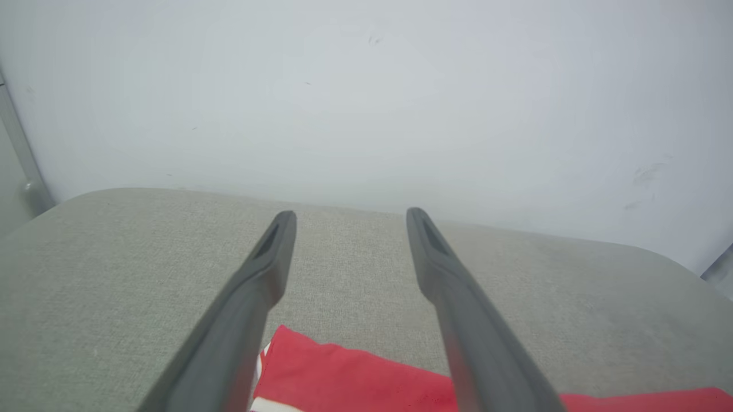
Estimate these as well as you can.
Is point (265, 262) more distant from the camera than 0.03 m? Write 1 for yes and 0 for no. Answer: 1
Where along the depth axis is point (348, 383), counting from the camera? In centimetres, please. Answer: 21.1 cm
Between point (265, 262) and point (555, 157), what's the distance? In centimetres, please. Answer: 72.7 cm
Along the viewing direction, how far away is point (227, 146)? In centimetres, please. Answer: 57.5 cm
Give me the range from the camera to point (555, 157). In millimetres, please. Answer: 630 mm
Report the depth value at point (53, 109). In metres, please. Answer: 0.520 m
